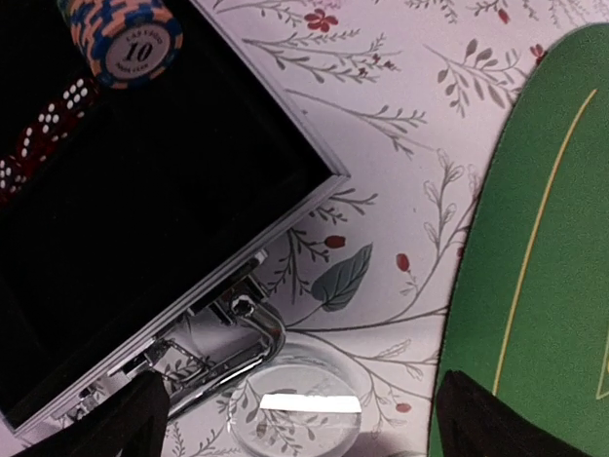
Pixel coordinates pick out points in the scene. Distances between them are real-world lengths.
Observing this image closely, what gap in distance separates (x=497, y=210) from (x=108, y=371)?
179 millimetres

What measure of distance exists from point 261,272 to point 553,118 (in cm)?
17.0

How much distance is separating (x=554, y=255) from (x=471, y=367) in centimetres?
7.2

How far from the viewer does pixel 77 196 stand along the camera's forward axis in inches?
4.83

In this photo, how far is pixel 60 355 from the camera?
106 millimetres

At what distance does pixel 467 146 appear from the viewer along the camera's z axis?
138 mm

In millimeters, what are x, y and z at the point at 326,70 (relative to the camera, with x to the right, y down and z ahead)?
(10, -70, 135)

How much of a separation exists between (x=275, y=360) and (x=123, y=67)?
13.7 cm

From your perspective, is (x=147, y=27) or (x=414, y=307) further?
(x=414, y=307)

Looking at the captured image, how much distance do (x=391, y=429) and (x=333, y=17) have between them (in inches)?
7.88

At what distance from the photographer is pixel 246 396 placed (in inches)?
5.37

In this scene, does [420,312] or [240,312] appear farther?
[420,312]

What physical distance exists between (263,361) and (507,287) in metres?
0.118

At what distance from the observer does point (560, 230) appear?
13.8 cm

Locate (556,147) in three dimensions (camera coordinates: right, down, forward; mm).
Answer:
(134, -42, 138)

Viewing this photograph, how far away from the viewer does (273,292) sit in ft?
0.447

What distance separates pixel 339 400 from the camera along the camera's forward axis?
0.138 metres

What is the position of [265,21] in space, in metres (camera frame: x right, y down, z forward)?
(-0.018, -0.097, 0.134)

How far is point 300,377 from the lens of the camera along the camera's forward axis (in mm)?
137

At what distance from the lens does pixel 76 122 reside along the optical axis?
4.51 inches
